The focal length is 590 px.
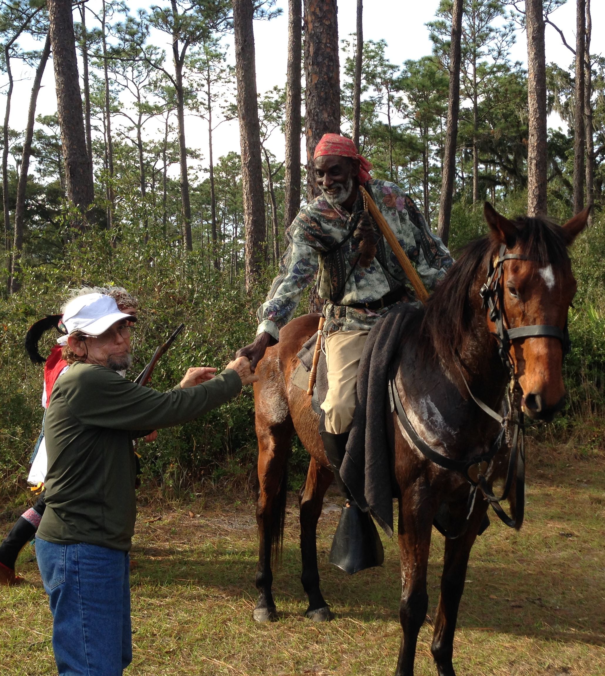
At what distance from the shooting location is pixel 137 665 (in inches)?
137

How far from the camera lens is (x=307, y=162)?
7.78 meters

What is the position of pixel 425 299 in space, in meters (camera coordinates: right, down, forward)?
(0.68, -0.21, 3.23)

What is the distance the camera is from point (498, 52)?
33.5m

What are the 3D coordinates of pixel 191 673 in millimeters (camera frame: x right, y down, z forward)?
(-648, 1955, 3422)

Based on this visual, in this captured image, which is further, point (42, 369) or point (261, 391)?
point (42, 369)

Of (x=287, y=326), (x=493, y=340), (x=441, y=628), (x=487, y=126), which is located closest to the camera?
(x=493, y=340)

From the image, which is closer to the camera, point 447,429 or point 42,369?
point 447,429

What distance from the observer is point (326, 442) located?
3.36 meters

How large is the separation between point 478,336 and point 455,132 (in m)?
11.9

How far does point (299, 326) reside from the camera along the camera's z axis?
180 inches

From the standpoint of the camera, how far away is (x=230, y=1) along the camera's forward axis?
24000mm

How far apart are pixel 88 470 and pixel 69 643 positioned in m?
0.62

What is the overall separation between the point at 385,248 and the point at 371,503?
1477 mm

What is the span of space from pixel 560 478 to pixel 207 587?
16.0ft

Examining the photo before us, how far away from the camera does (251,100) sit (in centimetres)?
1289

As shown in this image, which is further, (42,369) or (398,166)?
(398,166)

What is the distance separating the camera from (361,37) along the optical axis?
20.8 metres

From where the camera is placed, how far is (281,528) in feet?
14.9

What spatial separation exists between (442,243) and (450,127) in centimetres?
1085

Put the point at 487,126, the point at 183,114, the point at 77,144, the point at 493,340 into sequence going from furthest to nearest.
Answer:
the point at 487,126 → the point at 183,114 → the point at 77,144 → the point at 493,340

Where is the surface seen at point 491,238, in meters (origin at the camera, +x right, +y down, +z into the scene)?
(0.85, -0.45, 2.63)

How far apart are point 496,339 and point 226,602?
3.01m
